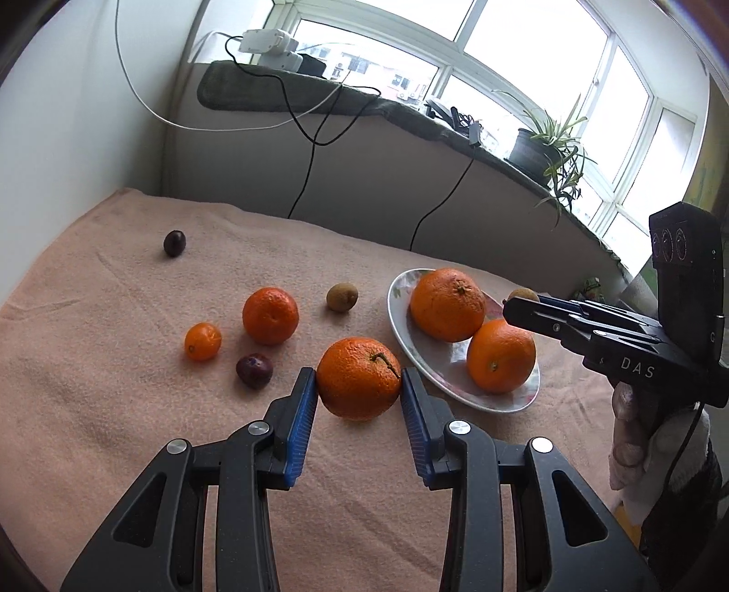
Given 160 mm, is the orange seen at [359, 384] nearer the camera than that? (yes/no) yes
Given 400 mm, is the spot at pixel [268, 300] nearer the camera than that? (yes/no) yes
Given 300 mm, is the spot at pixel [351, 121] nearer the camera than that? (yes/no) no
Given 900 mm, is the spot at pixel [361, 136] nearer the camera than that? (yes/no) yes
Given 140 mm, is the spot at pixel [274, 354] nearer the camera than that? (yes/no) no
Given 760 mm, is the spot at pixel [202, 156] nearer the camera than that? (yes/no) yes
